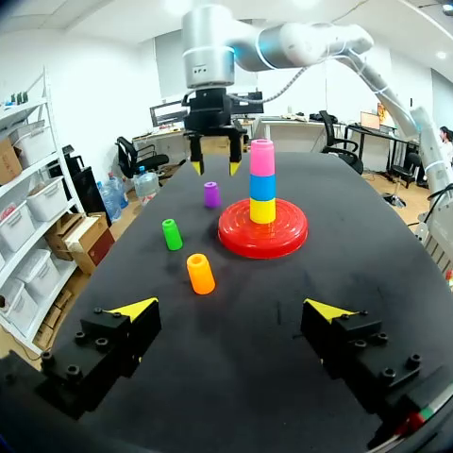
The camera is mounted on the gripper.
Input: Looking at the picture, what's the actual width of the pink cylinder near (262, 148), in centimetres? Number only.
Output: 3.7
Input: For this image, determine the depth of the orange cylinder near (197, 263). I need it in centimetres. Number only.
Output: 26.7
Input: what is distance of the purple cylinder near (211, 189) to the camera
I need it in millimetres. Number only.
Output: 475
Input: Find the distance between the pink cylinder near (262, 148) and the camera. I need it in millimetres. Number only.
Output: 285
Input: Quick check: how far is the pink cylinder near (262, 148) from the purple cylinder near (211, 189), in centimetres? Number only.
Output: 21.8
